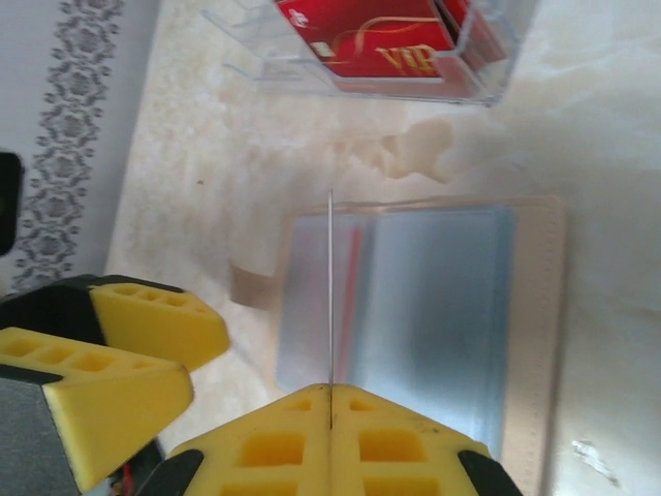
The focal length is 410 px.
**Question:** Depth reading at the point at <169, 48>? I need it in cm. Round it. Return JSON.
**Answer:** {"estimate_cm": 49}

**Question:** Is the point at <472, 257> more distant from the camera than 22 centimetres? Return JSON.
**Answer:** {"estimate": false}

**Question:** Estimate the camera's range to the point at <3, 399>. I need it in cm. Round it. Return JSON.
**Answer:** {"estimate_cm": 11}

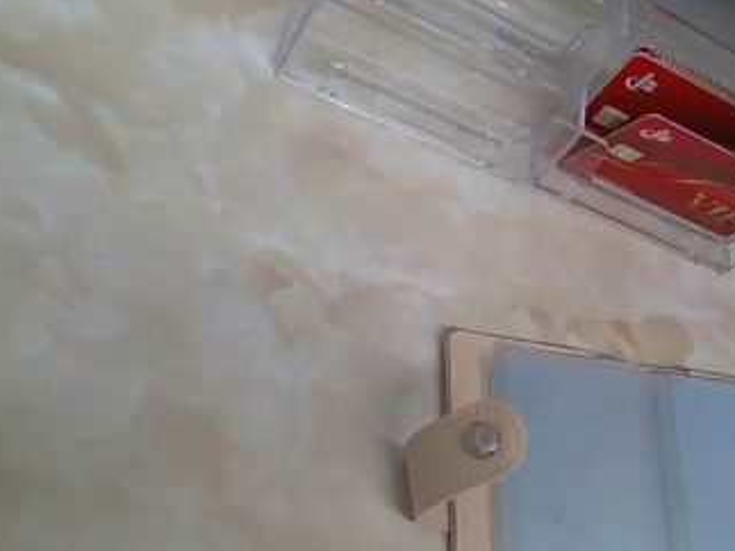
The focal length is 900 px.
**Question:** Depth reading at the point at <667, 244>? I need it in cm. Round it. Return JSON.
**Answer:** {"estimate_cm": 35}

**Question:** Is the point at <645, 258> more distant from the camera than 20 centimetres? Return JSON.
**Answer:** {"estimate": true}

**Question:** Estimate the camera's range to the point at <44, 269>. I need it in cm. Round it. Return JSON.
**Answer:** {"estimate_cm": 24}

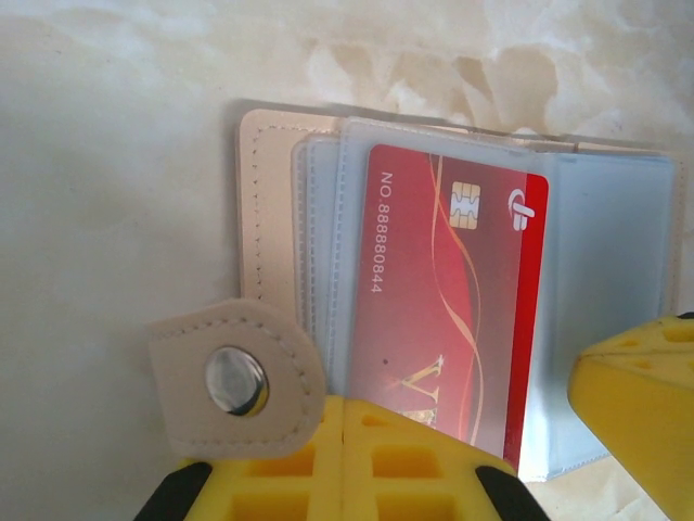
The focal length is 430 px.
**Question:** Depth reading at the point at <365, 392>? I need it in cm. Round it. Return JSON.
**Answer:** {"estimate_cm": 10}

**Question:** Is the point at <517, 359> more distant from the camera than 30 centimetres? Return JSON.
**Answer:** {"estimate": false}

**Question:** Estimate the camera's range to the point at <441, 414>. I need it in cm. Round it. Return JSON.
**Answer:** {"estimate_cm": 10}

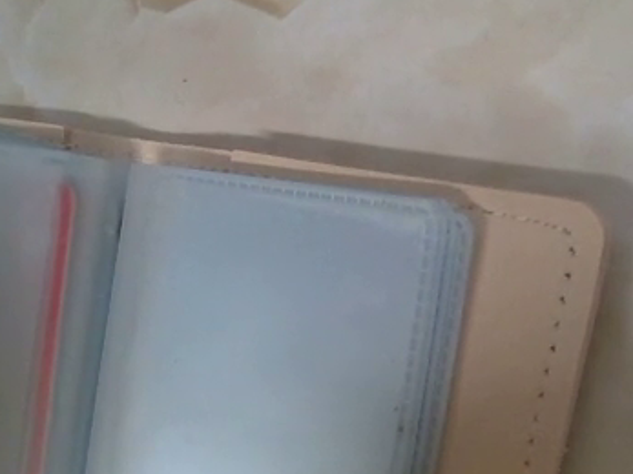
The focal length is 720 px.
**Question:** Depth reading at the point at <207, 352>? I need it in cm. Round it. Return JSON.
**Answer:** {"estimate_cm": 11}

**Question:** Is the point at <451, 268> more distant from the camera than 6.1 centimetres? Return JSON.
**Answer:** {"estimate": true}

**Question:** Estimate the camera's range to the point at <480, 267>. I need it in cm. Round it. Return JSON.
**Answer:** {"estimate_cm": 9}

